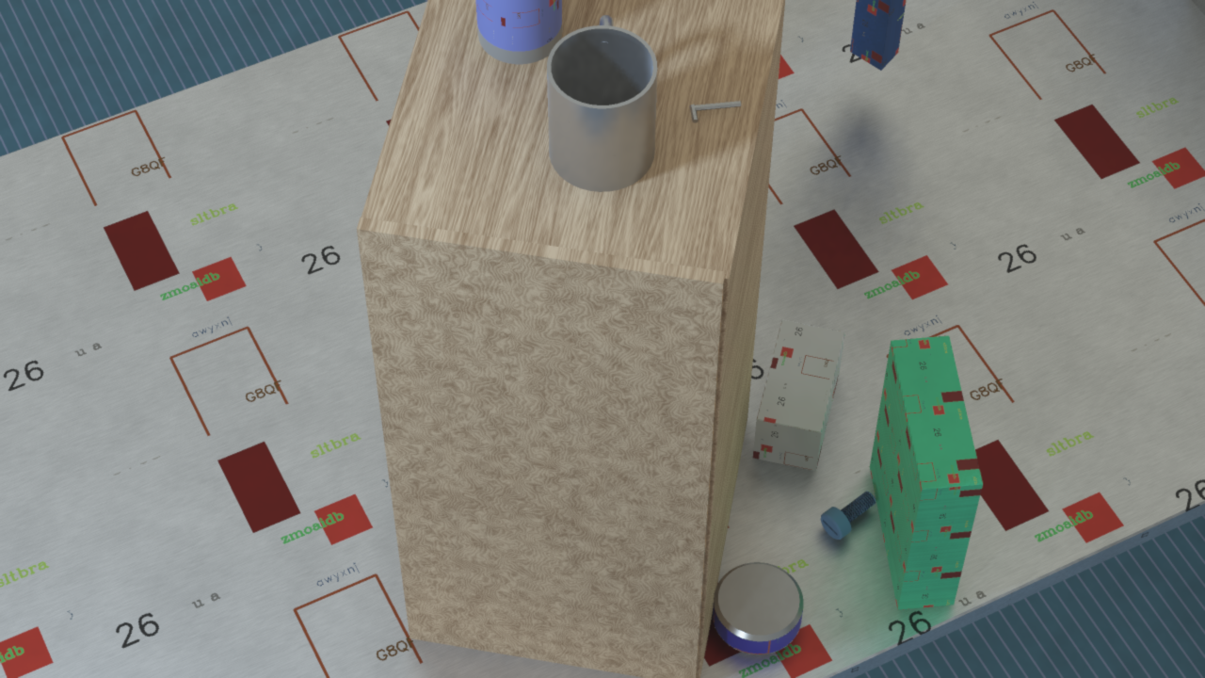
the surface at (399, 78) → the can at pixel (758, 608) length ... 79 cm
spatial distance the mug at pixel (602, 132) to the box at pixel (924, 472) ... 56 cm
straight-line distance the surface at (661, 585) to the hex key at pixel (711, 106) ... 48 cm
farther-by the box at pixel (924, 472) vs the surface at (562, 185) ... 34 cm
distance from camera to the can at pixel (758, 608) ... 232 cm
